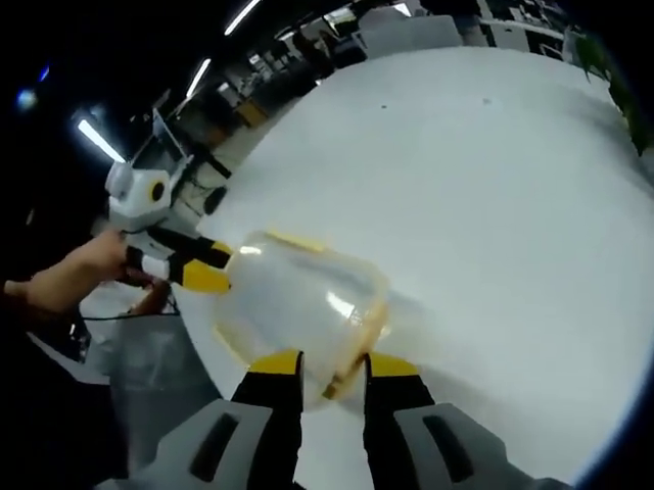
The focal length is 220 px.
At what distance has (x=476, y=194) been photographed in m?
0.18

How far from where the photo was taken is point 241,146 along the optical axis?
369.7 cm

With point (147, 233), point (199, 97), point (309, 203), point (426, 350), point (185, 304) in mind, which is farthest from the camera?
point (199, 97)

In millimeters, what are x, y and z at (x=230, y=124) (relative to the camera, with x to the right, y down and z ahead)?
(-2335, -3006, 4040)

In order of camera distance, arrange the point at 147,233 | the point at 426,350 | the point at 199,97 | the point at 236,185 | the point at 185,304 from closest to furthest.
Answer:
the point at 426,350
the point at 147,233
the point at 185,304
the point at 236,185
the point at 199,97

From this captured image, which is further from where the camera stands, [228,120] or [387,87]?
[228,120]

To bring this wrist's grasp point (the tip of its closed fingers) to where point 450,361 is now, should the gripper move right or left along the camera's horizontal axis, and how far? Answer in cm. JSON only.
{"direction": "right", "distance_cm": 8.3}

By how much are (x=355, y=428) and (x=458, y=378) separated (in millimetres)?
98

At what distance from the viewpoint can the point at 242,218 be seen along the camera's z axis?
0.42 metres

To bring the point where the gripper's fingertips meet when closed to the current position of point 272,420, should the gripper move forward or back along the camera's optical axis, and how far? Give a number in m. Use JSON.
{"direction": "back", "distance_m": 0.080}

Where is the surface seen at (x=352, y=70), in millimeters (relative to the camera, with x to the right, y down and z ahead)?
(95, -787, 692)

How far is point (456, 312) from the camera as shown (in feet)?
0.50

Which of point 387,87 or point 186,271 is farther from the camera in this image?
point 387,87

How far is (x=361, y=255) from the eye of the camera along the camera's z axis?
22.8 centimetres

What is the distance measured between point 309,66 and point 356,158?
15.954 feet

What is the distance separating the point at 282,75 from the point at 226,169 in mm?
4635

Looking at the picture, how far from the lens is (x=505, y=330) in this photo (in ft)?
0.39

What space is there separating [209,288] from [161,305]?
2.677 feet

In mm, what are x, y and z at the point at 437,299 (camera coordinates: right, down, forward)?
(92, 41, 165)

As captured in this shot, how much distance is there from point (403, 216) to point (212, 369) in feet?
1.14

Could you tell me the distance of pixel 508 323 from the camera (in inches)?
4.77

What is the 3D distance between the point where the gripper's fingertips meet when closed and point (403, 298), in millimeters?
78

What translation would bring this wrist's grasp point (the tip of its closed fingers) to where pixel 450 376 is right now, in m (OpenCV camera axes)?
(0.082, 0.042, 0.001)

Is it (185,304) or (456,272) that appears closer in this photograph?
(456,272)

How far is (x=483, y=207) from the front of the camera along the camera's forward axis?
0.17 meters

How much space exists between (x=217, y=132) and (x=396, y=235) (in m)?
5.46

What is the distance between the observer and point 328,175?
1.096 ft
